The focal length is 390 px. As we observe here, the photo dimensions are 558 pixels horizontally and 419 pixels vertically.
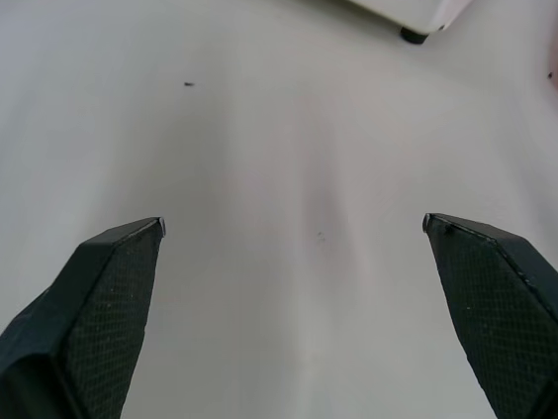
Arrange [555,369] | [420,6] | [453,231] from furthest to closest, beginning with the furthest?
[420,6]
[453,231]
[555,369]

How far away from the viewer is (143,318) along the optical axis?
0.084 m

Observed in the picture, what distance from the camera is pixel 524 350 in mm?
64

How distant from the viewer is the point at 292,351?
0.126 meters

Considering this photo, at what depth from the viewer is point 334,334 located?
132 millimetres

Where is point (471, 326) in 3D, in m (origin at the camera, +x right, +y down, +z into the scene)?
(0.039, 0.024, 0.079)

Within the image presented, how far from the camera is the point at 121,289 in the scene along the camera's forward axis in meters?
0.073

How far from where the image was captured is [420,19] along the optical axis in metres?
0.215

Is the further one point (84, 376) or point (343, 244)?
point (343, 244)

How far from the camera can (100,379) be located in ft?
0.212

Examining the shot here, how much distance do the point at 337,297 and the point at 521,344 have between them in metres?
0.082

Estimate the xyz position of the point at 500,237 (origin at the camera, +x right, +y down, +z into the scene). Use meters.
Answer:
(0.043, 0.005, 0.075)

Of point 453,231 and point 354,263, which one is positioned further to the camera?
point 354,263

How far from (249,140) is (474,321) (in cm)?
13.5

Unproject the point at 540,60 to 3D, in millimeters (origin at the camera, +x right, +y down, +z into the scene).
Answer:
(175, -99, 259)

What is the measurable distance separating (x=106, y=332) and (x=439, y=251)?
76 millimetres

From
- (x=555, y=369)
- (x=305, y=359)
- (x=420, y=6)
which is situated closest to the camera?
(x=555, y=369)

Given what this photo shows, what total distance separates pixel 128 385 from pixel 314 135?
0.489ft

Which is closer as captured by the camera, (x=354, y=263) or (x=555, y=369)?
(x=555, y=369)

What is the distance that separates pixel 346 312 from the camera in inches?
5.46

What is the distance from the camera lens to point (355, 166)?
0.188 metres

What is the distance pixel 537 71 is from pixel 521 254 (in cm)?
24.2
